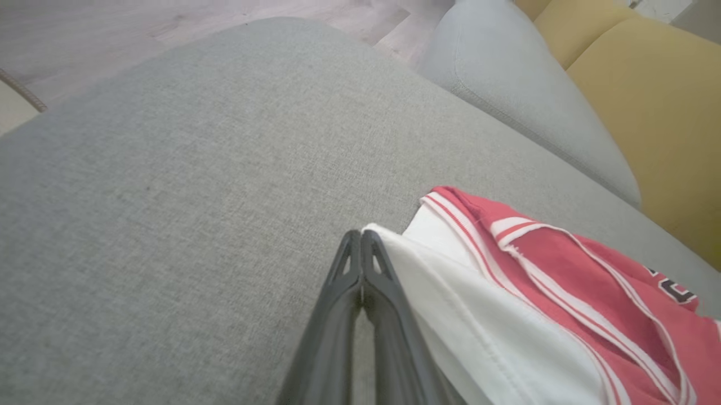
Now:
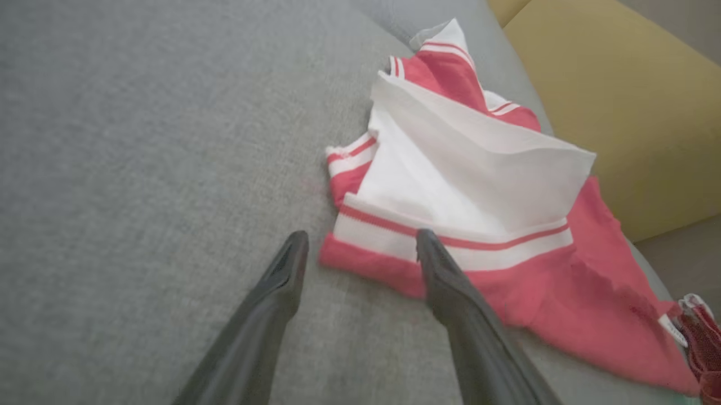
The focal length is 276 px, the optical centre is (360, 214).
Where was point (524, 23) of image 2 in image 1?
[590, 63]
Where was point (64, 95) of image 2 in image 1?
[305, 172]
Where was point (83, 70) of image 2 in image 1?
[310, 158]
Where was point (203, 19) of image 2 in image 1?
[355, 119]
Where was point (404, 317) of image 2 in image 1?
hidden
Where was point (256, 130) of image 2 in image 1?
[395, 188]
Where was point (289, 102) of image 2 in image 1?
[410, 168]
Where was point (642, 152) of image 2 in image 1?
out of view
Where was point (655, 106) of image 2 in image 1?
out of view
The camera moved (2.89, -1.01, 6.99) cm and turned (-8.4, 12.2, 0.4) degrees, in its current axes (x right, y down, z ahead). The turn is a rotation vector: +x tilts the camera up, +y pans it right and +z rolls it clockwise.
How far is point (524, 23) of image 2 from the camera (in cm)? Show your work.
Match in image 1: (590, 63)
Lens distortion: too large to triangulate
Estimated depth ≈ 115.2 cm
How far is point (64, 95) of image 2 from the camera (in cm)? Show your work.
Match in image 1: (305, 172)
Lens distortion: too large to triangulate
Estimated depth ≈ 8.6 cm
